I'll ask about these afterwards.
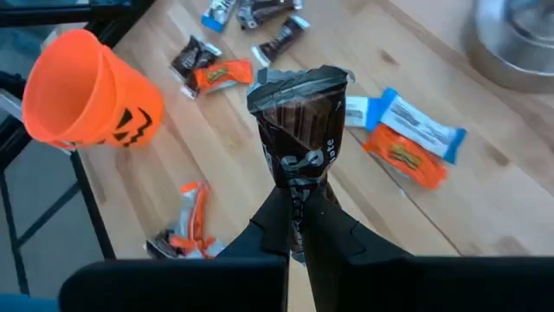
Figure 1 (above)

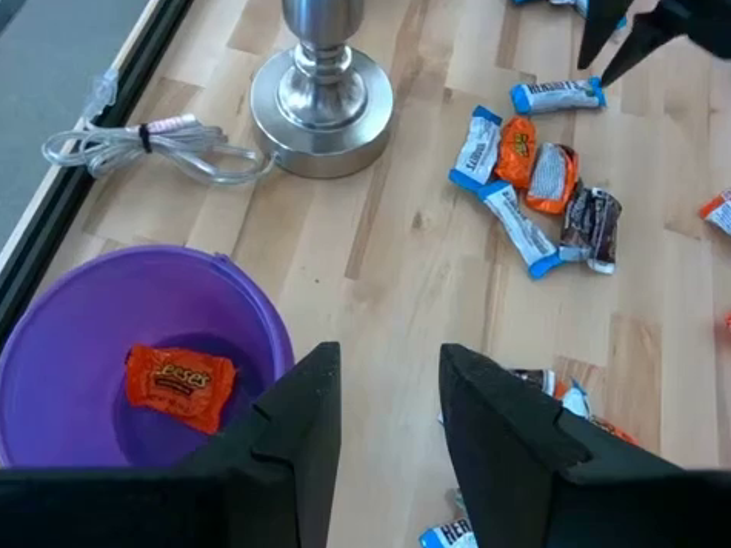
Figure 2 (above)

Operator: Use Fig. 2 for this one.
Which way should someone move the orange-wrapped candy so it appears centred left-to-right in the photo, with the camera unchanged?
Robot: Right
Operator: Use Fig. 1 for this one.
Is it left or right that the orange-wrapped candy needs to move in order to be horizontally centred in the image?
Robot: Left
